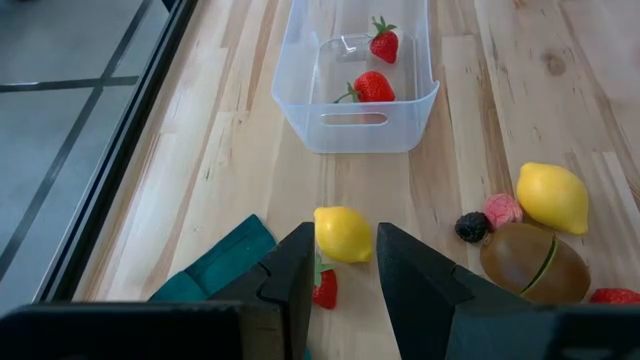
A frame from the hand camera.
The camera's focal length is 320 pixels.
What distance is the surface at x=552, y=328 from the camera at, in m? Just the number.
0.038
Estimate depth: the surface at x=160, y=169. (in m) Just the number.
0.366
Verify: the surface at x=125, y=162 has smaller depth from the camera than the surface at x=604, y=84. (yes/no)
no
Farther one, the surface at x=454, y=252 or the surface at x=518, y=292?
surface at x=454, y=252
